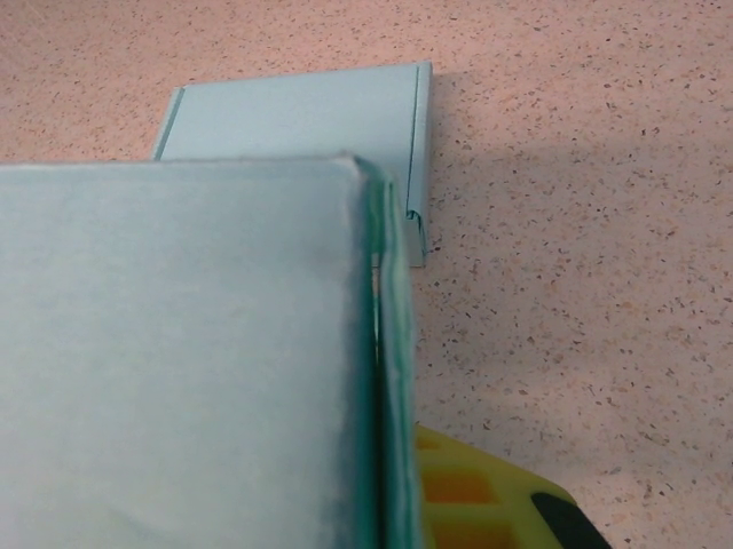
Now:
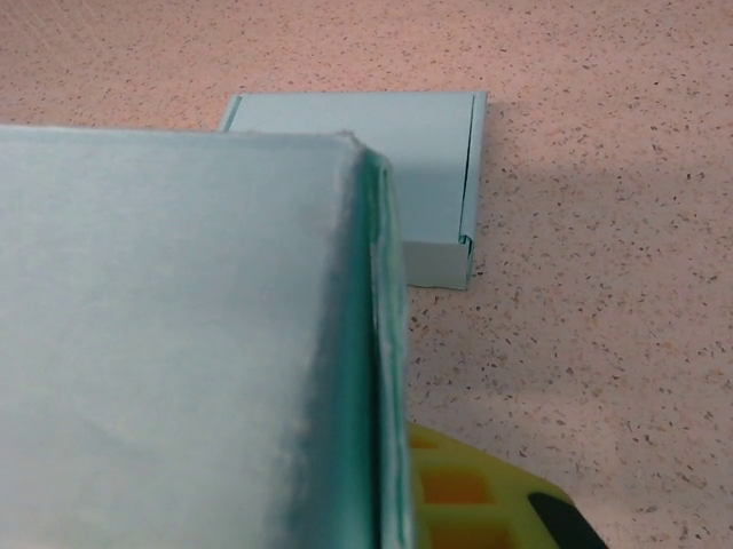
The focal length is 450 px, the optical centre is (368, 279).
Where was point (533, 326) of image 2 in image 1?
[492, 297]
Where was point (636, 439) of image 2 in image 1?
[598, 402]
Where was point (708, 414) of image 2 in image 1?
[669, 371]
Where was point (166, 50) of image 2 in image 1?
[113, 48]
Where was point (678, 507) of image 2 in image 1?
[641, 466]
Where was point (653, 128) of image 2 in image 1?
[606, 86]
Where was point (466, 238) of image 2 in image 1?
[414, 213]
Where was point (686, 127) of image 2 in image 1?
[640, 82]
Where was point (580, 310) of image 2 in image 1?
[538, 277]
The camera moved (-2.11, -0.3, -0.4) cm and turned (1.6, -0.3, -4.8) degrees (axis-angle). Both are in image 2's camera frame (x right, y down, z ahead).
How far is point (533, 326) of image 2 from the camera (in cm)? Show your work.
Same point in image 1: (492, 297)
Lens distortion: small
With the camera's turn undone = (492, 297) rotated by (-1.6, 0.3, 4.8) degrees = (492, 320)
Disparity in x = 492 - 533 = -41 px
Pixels from centre = 492 - 368 = 124 px
Depth = (focal length * move right - pixels from centre * move ahead) / disparity = (450 * (-2.11) - 124 * (-0.4)) / (-41) = (-949.5 - (-49.6)) / (-41) = -899.9 / (-41) = 21.9 cm
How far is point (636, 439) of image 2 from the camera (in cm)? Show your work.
Same point in image 1: (598, 402)
Lens distortion: small
With the camera's turn undone = (598, 402) rotated by (-1.6, 0.3, 4.8) degrees = (591, 435)
Disparity in x = 591 - 636 = -45 px
Pixels from centre = 591 - 368 = 223 px
Depth = (focal length * move right - pixels from centre * move ahead) / disparity = (450 * (-2.11) - 223 * (-0.4)) / (-45) = (-949.5 - (-89.2)) / (-45) = -860.3 / (-45) = 19.1 cm
